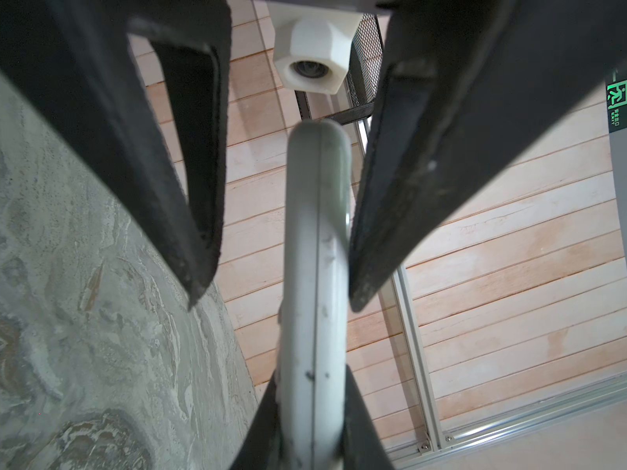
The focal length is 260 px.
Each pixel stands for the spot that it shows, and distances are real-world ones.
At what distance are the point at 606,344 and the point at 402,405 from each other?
539 mm

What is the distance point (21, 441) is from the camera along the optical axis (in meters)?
0.159

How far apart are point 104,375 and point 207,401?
0.616ft

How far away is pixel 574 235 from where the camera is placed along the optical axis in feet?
2.134

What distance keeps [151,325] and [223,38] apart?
0.319m

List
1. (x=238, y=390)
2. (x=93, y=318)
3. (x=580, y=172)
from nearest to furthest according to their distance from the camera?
(x=93, y=318) → (x=238, y=390) → (x=580, y=172)

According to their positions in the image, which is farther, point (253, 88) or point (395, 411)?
point (395, 411)

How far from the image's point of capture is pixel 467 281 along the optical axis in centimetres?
63.7

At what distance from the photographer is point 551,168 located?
24.53 inches

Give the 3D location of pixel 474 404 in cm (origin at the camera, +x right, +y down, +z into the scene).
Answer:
(40.8, 40.2, 68.2)

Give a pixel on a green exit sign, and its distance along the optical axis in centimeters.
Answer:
[617, 100], 60.4 centimeters

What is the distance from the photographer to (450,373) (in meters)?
0.667

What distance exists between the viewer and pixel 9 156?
0.644ft

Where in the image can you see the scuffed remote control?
(316, 285)

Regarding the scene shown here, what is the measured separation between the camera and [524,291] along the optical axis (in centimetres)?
65.5

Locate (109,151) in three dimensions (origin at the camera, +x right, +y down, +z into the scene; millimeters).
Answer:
(-33, -13, 42)

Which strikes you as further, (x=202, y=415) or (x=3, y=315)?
(x=202, y=415)

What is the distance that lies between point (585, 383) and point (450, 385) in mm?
354

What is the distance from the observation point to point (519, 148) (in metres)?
0.038
